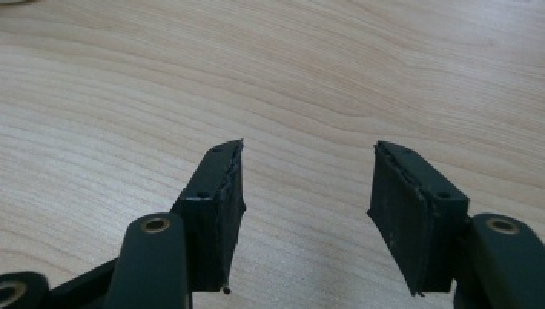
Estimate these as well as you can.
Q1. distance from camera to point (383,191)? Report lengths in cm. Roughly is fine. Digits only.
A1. 10

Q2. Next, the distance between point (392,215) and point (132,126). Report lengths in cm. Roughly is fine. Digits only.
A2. 13

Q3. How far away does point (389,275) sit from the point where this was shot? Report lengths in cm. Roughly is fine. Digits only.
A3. 13

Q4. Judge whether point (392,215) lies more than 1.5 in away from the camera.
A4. yes

